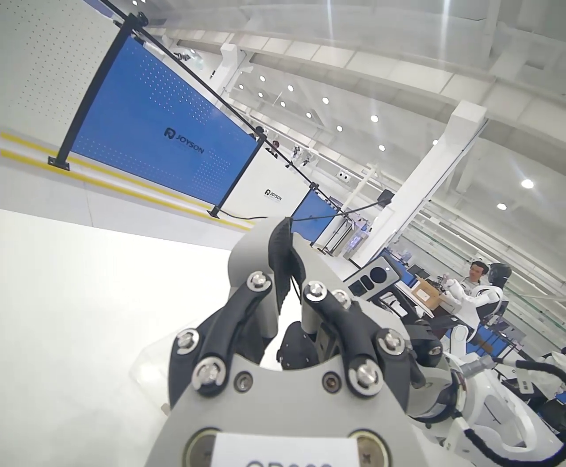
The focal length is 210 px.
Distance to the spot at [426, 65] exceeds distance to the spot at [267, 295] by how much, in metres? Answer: 4.14
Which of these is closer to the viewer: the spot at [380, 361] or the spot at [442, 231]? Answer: spot at [380, 361]
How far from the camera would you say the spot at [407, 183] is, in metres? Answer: 4.60
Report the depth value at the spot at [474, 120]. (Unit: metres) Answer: 3.97
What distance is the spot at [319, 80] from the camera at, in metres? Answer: 5.27
